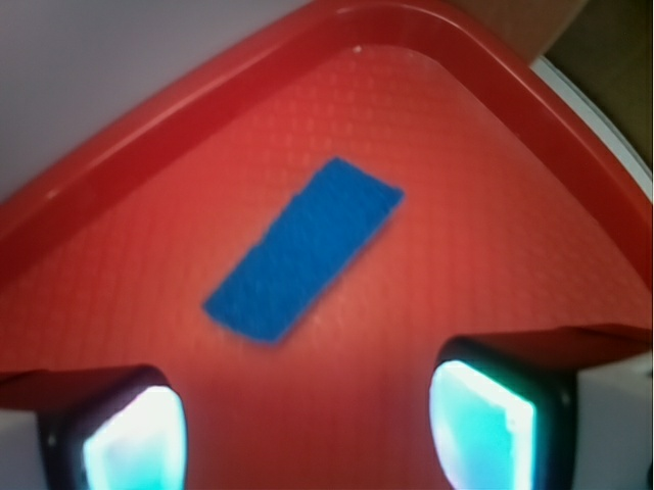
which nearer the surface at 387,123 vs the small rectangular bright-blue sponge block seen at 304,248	The small rectangular bright-blue sponge block seen at 304,248
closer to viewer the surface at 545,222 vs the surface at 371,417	The surface at 371,417
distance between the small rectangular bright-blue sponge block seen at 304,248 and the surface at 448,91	0.102 meters
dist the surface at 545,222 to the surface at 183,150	0.153 meters
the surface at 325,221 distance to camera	0.119 meters
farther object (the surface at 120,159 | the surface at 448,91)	The surface at 448,91
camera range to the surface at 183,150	0.133 meters
